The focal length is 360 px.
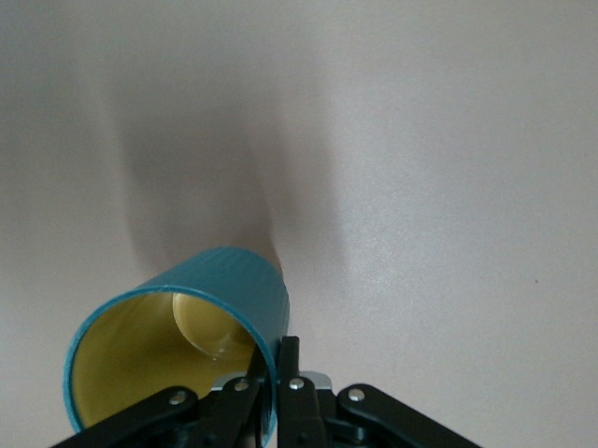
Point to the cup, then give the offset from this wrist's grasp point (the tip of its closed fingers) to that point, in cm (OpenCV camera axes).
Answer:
(233, 280), offset (-1.9, -3.5, -0.4)

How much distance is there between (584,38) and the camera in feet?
0.70

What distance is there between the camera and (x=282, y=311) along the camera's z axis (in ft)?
0.65

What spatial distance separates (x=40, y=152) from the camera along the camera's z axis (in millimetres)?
236

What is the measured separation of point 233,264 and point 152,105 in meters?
0.12

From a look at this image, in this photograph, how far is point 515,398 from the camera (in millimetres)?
250

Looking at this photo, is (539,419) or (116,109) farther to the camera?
(539,419)

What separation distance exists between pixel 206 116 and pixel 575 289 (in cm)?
26.6

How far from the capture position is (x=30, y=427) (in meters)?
0.27

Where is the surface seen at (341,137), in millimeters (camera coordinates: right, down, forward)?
(25, -55, 228)

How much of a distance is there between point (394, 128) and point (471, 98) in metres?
0.05

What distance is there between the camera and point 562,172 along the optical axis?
0.742ft

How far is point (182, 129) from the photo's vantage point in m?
0.23

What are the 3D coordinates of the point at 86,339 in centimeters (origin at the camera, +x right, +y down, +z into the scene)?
(-8.2, 4.4, 13.7)

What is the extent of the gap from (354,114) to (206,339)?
164 millimetres

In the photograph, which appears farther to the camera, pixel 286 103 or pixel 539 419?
pixel 539 419

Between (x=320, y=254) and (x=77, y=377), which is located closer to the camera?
(x=77, y=377)

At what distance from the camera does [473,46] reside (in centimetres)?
21.7
